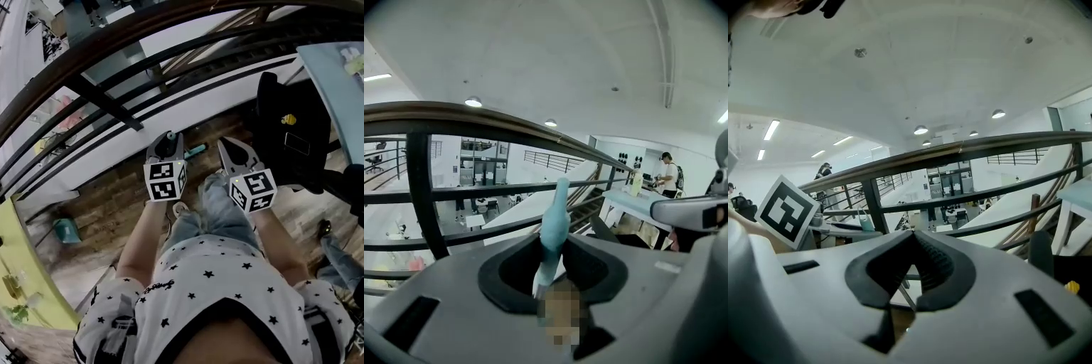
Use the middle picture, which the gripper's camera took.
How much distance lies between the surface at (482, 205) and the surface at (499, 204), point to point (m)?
1.02 metres.

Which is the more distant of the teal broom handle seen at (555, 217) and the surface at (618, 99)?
The surface at (618, 99).

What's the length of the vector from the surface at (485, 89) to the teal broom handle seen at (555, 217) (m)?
4.78 metres.

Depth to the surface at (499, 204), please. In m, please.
5.55 metres.

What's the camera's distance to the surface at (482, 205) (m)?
4.67 metres.

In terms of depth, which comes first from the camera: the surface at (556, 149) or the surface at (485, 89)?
The surface at (556, 149).

